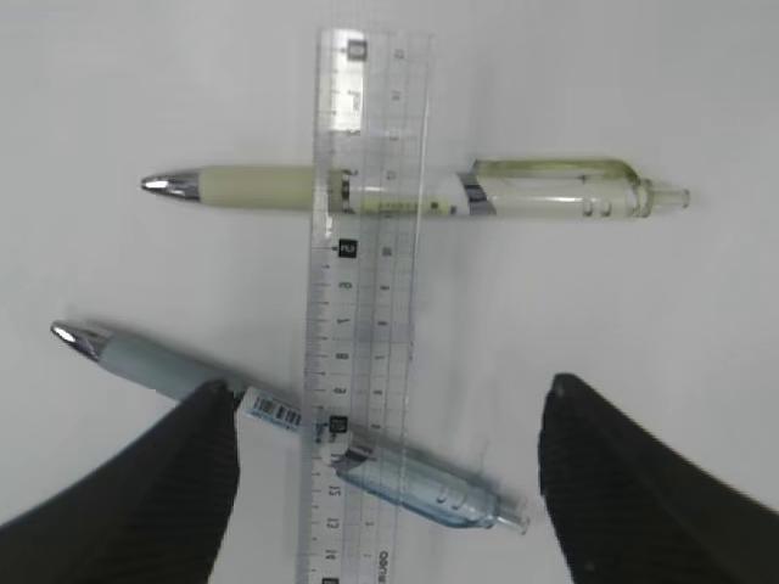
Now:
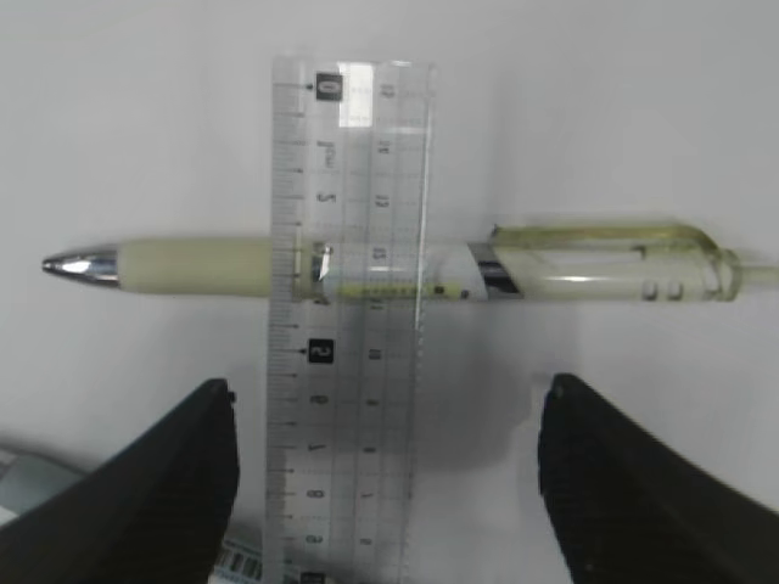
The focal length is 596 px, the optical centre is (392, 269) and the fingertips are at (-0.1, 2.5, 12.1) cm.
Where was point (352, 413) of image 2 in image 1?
[369, 296]
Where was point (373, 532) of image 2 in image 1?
[383, 385]
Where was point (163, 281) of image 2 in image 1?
[234, 198]
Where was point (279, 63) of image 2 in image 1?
[321, 32]
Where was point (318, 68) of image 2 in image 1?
[349, 36]
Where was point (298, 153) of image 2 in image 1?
[334, 100]
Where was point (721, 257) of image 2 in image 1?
[640, 183]
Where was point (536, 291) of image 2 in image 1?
[505, 207]
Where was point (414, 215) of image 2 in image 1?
[417, 147]
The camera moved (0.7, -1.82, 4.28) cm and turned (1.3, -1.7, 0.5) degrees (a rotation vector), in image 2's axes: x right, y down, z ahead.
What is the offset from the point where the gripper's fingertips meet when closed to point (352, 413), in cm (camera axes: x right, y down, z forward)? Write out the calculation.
In image 1: (369, 296)
Lens distortion: small
With the camera's turn undone = (369, 296) rotated by (-1.3, 1.7, -0.5) degrees = (387, 310)
Disparity in y = 310 - 413 = -103 px
Pixels from centre = 310 - 269 = 41 px
Depth = (focal length · move down - pixels from centre · move ahead) / disparity = (596 · (-1.82) - 41 · 4.28) / (-103) = (-1084.72 - 175.48) / (-103) = -1260.2 / (-103) = 12.2 cm
Right of the camera = (x - centre x) · depth / focal length = (352 - 392) · 12.2 / 596 = -0.8 cm
Down from the camera = (y - centre y) · depth / focal length = (413 - 269) · 12.2 / 596 = 2.9 cm
From the fingertips = (right, down, depth) - fingertips = (-0.8, 2.9, 12.2) - (-0.1, 2.5, 12.1) = (-0.7, 0.4, 0.1) cm
Is that point where the fingertips would close? yes
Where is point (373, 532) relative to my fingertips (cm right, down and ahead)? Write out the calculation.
In image 1: (383, 385)
Lens distortion: small
With the camera's turn undone = (383, 385) rotated by (-1.3, 1.7, -0.5) degrees = (402, 399)
Disparity in y = 399 - 532 = -133 px
Pixels from centre = 399 - 269 = 130 px
Depth = (focal length · move down - pixels from centre · move ahead) / disparity = (596 · (-1.82) - 130 · 4.28) / (-133) = (-1084.72 - 556.4) / (-133) = -1641.12 / (-133) = 12.3 cm
Right of the camera = (x - centre x) · depth / focal length = (373 - 392) · 12.3 / 596 = -0.4 cm
Down from the camera = (y - centre y) · depth / focal length = (532 - 269) · 12.3 / 596 = 5.4 cm
From the fingertips = (right, down, depth) - fingertips = (-0.4, 5.4, 12.3) - (-0.1, 2.5, 12.1) = (-0.3, 2.9, 0.2) cm
Is that point where the fingertips would close? no
